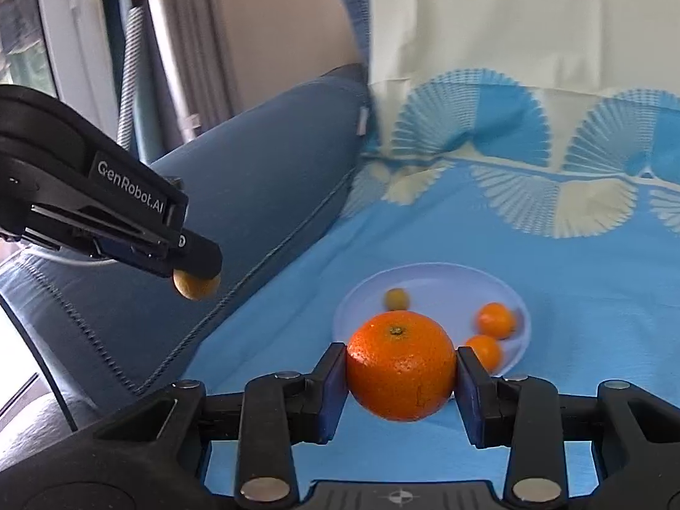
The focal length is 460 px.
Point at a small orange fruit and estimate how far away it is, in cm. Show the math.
Position in the image: (398, 358)
Opposite edges: (400, 310), (400, 420)
Size in pixels = 420 - 310 = 110 px
Physical size ≈ 3.1 cm
Distance = focal length × physical size / size in pixels = 460 × 3.1 / 110 = 13.0 cm
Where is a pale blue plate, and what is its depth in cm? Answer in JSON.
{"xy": [449, 295], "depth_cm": 49.9}
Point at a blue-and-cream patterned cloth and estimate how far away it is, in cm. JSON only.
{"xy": [645, 130], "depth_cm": 63.0}
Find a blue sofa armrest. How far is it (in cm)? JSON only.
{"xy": [268, 178], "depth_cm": 55.3}
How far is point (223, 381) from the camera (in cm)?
40.9
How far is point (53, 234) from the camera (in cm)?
14.4
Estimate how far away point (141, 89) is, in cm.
80.0
